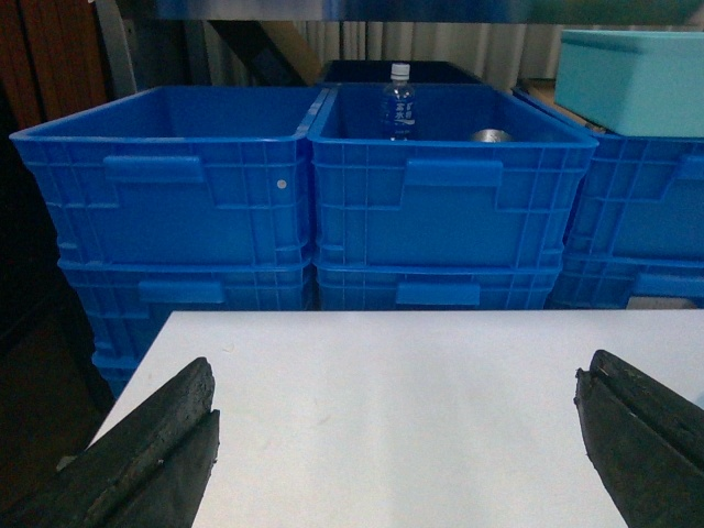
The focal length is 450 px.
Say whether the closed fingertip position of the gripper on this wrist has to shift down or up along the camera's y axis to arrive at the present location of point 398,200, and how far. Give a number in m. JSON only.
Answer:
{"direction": "up", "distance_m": 0.107}

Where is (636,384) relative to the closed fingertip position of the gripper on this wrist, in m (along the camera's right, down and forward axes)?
(0.045, -0.001, -0.013)

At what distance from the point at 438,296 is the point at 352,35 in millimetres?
1599

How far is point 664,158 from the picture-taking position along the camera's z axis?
518mm

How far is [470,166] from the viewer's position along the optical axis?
0.470m

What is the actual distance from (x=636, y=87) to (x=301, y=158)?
0.367m

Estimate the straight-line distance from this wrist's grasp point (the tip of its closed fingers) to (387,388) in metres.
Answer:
0.363

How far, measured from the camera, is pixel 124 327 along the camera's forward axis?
1.926 ft

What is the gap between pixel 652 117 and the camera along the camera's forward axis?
1.602 feet

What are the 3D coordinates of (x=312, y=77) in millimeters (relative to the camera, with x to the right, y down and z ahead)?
(-152, -615, 1382)

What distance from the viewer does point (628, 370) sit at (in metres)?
0.092

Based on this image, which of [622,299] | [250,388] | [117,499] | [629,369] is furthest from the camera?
[622,299]

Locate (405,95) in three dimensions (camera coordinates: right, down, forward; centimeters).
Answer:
(7.4, -30.5, 75.4)

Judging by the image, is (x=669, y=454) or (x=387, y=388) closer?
(x=669, y=454)

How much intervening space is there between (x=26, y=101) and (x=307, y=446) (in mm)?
769

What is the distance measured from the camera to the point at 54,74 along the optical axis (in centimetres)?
73.8

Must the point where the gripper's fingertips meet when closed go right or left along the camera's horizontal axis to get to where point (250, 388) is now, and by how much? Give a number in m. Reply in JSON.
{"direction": "left", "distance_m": 0.121}

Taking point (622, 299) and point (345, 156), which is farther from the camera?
point (622, 299)

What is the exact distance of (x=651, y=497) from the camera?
78 mm

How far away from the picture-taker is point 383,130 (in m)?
0.791

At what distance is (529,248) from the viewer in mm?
541

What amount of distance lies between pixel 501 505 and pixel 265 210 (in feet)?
1.214

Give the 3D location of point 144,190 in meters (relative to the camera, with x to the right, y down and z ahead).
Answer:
(-0.240, -0.093, 0.490)

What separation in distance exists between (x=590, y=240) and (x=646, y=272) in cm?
9.1

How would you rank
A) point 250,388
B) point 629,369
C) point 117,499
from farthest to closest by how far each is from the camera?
point 250,388 → point 629,369 → point 117,499

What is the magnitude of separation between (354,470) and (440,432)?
87mm

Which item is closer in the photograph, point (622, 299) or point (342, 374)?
point (342, 374)
